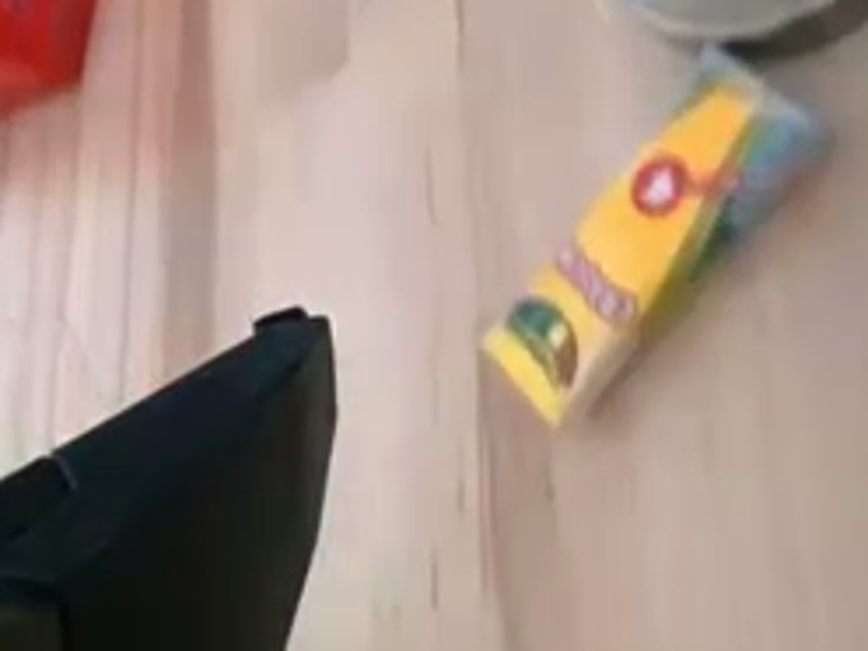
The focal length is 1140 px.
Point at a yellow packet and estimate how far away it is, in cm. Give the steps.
Position in the image: (645, 239)
Edges: (528, 398), (772, 92)
Span in pixels = sqrt((772 - 528)^2 + (398 - 92)^2) = 391 px
Actual span: about 9.5 cm
Depth = focal length * actual span / span in pixels = 1140 * 9.5 / 391 = 27.7 cm
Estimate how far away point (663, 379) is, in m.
0.279
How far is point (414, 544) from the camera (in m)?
0.306
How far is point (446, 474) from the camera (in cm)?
30.8
